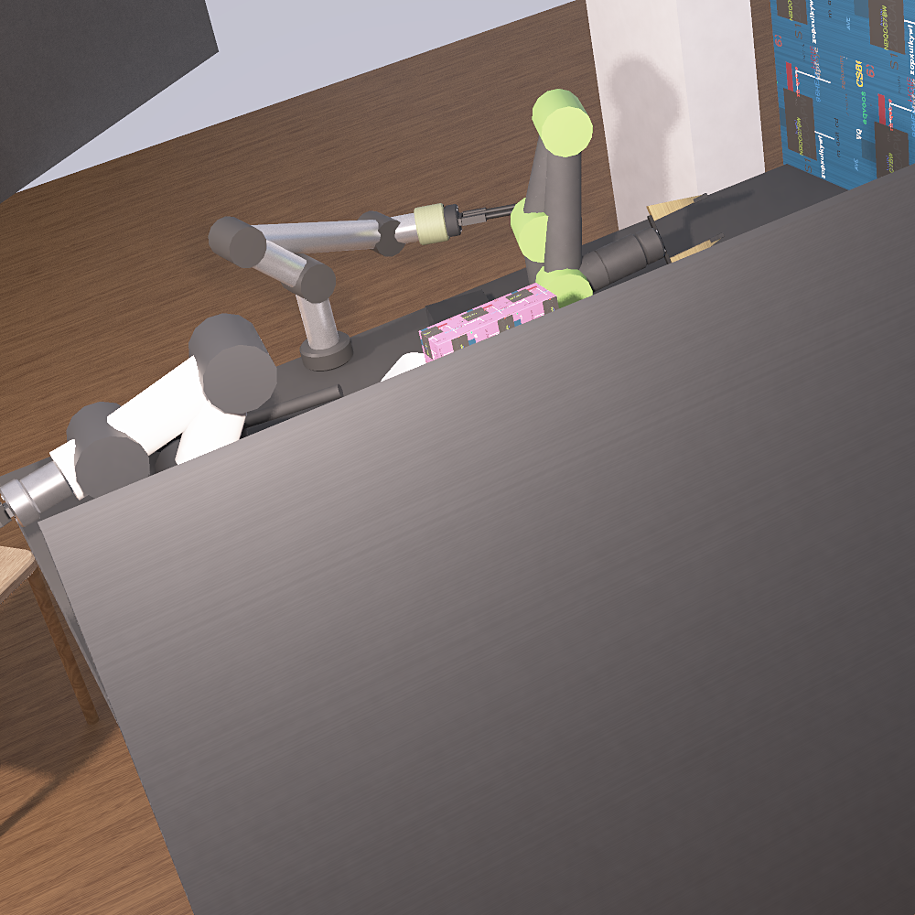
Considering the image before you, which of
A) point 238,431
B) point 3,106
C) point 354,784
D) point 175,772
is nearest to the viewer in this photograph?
point 175,772

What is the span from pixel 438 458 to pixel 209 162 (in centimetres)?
486.3

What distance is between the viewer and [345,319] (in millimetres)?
5034

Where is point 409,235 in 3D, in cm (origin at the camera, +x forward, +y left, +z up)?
(292.5, 8.9, 40.9)

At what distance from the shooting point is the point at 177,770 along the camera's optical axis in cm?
188.8

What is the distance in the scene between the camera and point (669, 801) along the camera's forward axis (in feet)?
7.570

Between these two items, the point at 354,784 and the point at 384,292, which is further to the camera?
the point at 384,292

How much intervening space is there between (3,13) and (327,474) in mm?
5264

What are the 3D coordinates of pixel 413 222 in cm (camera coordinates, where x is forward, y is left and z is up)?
(291.9, 8.2, 43.2)

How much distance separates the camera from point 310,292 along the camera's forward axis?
2687mm

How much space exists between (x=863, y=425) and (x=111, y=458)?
1038mm

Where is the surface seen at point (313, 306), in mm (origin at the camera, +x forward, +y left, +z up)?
(2718, 247, 258)

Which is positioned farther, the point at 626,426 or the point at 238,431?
the point at 238,431

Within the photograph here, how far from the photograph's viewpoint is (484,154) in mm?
5993

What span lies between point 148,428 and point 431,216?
89.2 centimetres

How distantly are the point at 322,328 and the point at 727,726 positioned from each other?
98.1cm

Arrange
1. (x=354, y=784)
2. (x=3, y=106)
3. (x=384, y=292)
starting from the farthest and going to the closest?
(x=3, y=106)
(x=384, y=292)
(x=354, y=784)

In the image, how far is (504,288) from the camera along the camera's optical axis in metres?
2.908

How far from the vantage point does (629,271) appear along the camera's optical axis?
2628 millimetres

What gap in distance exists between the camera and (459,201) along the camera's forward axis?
565.6cm

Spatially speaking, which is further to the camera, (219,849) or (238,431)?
(238,431)

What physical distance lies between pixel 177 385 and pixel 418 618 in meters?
0.509

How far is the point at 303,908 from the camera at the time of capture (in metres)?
2.071
